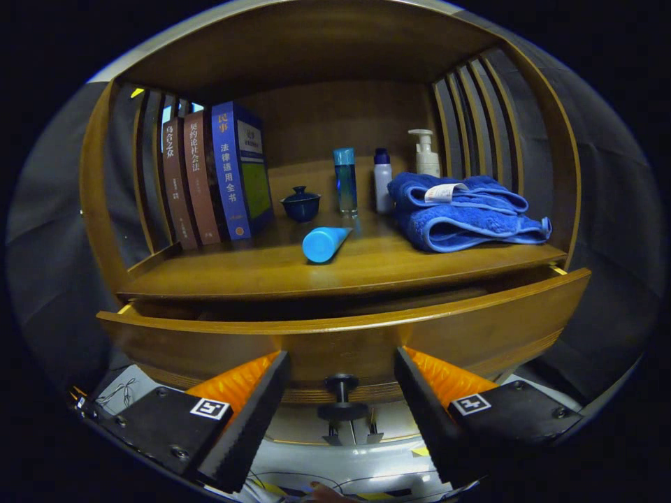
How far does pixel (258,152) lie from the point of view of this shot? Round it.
around 40 cm
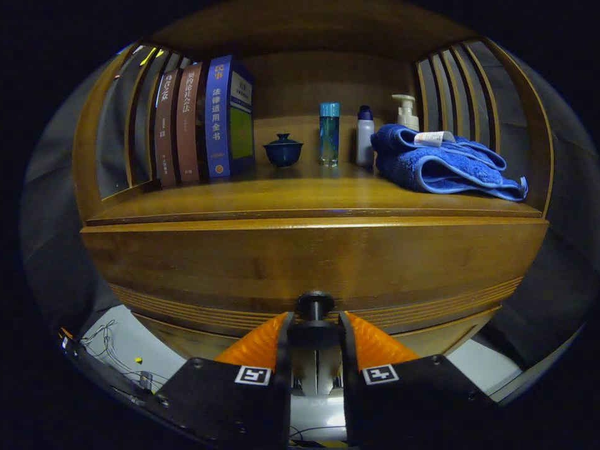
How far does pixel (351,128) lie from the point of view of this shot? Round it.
around 40 cm
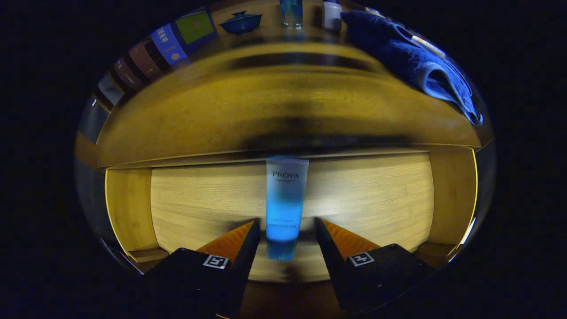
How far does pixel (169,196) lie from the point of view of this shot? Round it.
around 17 cm
